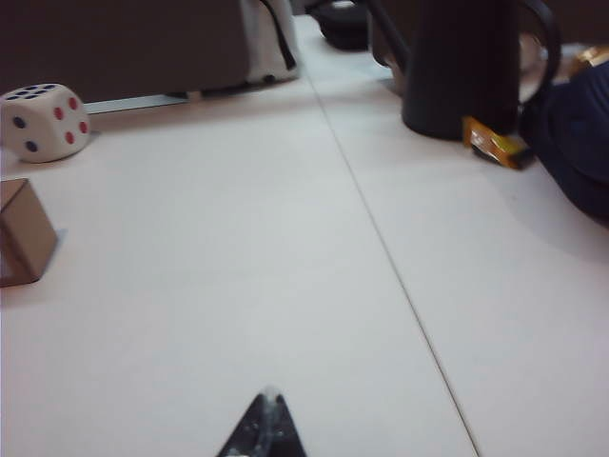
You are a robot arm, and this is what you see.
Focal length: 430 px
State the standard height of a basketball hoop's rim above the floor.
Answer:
10 feet (about 3.05 m)
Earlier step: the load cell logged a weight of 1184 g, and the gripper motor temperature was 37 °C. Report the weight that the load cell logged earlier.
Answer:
1184 g
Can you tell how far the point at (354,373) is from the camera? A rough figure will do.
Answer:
~0.26m
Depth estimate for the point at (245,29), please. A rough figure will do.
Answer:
~0.67m
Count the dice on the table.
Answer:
One
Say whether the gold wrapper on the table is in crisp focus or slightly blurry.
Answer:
Slightly blurry
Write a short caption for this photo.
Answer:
A white tabletop holds a large die, a brown block and a dark jug.
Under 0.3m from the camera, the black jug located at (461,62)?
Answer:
no
